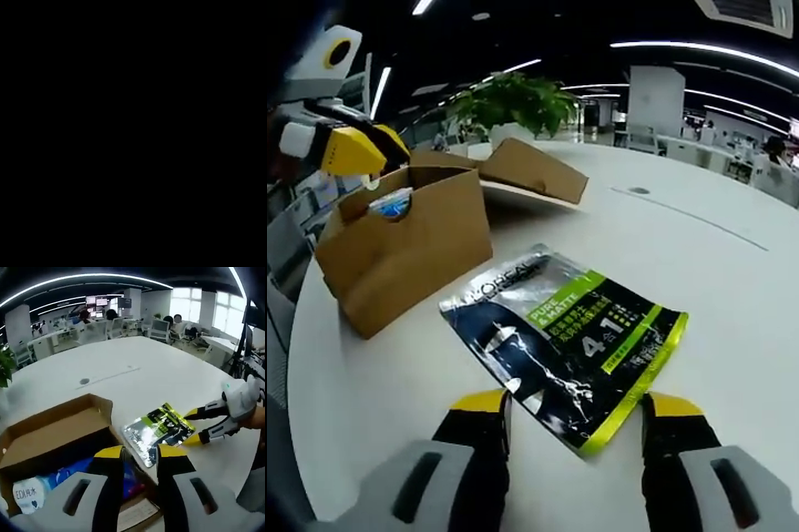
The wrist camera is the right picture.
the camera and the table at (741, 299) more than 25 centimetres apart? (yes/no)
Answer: no
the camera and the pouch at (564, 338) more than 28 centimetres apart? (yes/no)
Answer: no
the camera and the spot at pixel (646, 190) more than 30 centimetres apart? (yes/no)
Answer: yes
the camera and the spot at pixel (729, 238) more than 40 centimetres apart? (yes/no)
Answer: no
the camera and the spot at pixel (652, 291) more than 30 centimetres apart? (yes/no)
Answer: no
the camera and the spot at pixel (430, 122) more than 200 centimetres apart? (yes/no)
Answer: yes
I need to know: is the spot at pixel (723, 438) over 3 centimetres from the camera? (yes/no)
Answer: yes
